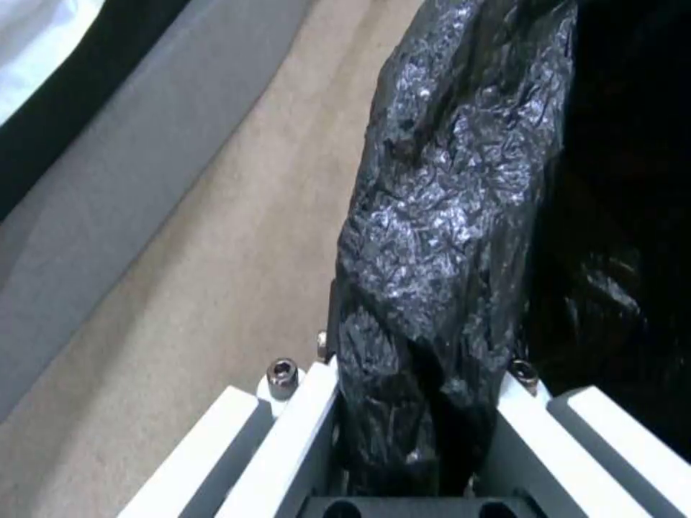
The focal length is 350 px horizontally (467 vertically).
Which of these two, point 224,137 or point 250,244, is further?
point 224,137

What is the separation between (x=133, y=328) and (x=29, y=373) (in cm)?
13.4

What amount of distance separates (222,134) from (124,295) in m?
0.266

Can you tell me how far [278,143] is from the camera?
2.166 feet

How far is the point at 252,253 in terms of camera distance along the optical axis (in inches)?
22.32

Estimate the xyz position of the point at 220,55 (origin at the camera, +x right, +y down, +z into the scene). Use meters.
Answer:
(-0.217, -0.265, 0.594)

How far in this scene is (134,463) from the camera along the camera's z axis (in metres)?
0.449

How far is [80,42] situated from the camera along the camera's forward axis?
34.1 cm

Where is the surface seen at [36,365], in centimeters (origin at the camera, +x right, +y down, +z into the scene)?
(-44.0, 10.8, 49.2)

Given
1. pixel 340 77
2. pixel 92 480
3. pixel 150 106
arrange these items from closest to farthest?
1. pixel 92 480
2. pixel 150 106
3. pixel 340 77

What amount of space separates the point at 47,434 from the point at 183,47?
0.449 m

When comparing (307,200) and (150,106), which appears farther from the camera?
(307,200)

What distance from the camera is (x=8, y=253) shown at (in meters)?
0.411

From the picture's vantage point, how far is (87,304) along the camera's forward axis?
1.726 feet

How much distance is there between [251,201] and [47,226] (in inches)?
10.82

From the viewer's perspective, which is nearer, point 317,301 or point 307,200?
point 317,301

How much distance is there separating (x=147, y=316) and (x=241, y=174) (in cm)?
23.6

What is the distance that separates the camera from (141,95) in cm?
48.8

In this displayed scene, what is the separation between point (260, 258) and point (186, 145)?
19.4cm

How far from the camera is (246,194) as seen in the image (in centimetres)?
61.7

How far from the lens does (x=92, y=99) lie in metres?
0.423

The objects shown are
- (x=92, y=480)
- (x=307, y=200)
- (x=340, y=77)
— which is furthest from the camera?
(x=340, y=77)

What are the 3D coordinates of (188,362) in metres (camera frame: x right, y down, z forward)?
(-0.228, 0.106, 0.501)
